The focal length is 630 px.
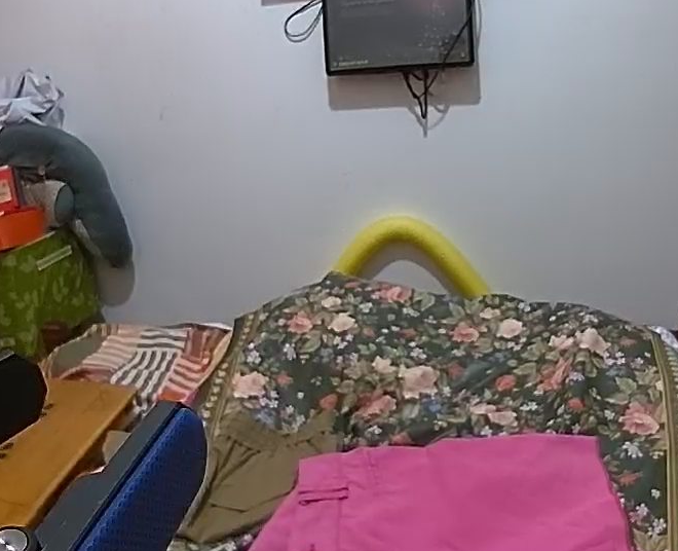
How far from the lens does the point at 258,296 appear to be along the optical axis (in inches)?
77.42

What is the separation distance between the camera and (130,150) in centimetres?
191.2

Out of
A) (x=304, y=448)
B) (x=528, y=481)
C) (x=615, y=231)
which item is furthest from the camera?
(x=615, y=231)

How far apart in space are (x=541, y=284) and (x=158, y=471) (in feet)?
5.882

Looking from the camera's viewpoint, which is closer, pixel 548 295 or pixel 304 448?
pixel 304 448

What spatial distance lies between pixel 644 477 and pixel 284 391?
0.538 meters

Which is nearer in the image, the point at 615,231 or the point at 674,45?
the point at 674,45

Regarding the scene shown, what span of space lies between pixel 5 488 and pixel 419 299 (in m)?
0.740

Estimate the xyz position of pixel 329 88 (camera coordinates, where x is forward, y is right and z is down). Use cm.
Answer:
(173.5, -3.8, -51.9)

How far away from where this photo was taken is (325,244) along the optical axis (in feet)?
6.147

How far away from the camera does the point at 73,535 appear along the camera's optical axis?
3.20 inches

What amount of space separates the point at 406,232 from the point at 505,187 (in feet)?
1.009

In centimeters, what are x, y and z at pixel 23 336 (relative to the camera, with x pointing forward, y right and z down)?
(164.7, -90.8, 18.1)

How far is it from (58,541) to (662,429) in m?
0.703

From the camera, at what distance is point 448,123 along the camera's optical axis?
169.5 centimetres

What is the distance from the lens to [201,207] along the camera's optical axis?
75.52 inches

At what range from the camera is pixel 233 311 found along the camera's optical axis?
1997mm

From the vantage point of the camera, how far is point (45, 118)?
6.072ft

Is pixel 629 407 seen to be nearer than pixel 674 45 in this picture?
Yes

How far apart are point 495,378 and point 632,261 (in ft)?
3.541

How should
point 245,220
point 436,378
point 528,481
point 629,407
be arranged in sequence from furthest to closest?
point 245,220, point 436,378, point 629,407, point 528,481

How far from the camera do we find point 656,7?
147.2 cm

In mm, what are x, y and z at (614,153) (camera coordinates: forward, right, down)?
(1624, 760, -338)
